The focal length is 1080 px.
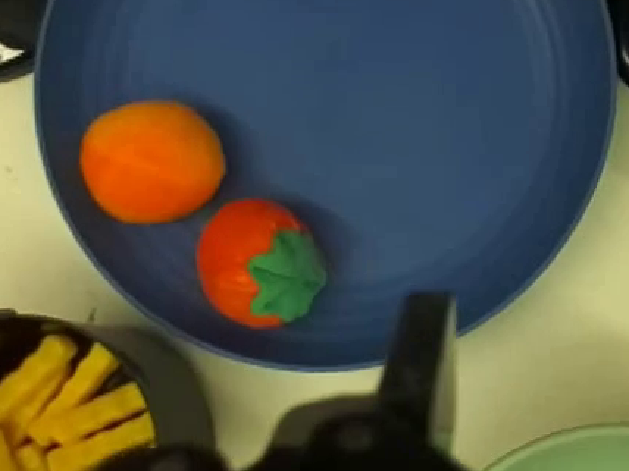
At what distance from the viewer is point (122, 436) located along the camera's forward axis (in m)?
0.497

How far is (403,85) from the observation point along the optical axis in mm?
495

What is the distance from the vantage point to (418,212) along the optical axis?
0.489 metres

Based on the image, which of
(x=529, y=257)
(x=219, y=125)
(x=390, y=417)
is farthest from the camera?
(x=219, y=125)

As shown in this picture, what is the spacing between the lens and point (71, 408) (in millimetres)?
500

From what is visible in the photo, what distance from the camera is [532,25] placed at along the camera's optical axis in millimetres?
482

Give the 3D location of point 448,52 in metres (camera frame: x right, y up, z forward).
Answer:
(0.061, 0.085, 0.491)

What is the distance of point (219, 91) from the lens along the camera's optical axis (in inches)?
20.09

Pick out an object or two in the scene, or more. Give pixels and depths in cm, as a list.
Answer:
- black pot (181, 393): 48.5 cm

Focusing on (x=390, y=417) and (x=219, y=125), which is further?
(x=219, y=125)

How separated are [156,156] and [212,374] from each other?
0.347ft

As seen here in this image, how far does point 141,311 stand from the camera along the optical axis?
0.513 meters

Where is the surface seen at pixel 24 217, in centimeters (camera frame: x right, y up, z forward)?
(-12.8, 0.9, 52.7)

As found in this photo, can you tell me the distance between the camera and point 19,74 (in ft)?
1.721

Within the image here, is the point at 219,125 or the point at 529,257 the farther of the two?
the point at 219,125

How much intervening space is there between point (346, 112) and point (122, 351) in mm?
141

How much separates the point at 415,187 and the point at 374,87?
0.165 ft
